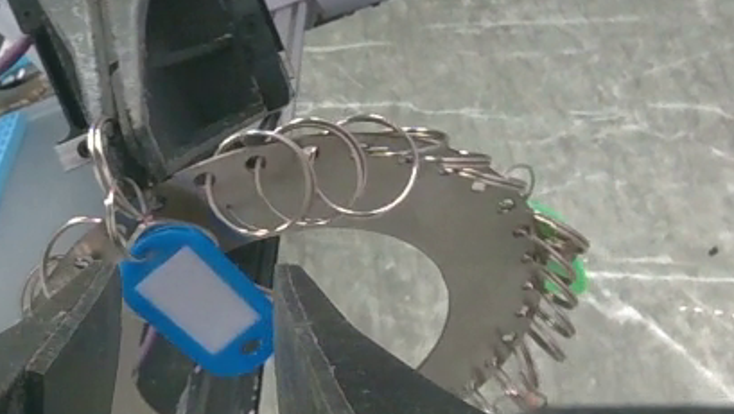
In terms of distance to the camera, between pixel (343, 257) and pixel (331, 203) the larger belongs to pixel (343, 257).
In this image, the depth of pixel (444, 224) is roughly 172 mm.
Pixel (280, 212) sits 163 mm from the camera.
